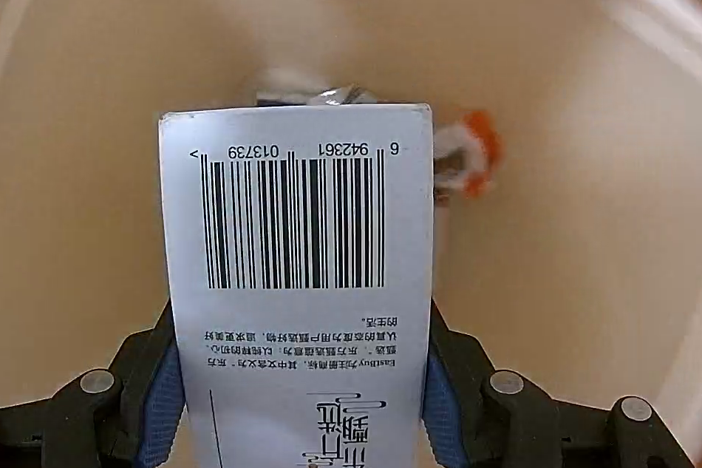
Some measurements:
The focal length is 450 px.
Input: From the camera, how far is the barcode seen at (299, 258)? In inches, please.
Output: 3.7 inches
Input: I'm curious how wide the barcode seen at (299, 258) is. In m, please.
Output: 0.039 metres
